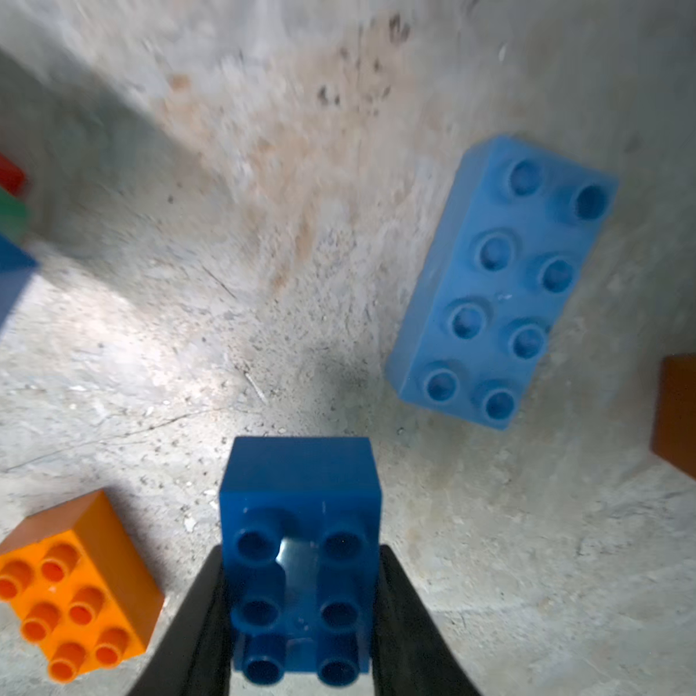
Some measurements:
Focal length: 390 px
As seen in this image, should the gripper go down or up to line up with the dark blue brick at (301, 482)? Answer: up
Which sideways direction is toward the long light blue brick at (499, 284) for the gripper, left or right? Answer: right
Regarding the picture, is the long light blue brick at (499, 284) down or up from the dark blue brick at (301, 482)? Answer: up
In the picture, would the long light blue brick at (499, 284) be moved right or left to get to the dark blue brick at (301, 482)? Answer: left
